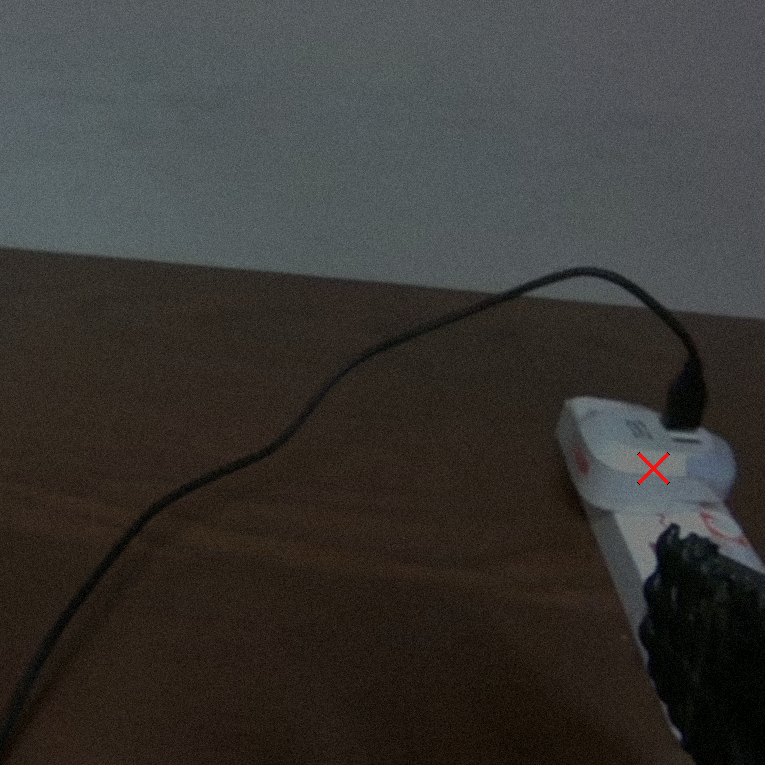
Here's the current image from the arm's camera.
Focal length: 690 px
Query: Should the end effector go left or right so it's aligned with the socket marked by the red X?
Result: right
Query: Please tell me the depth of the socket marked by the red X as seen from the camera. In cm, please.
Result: 31.6
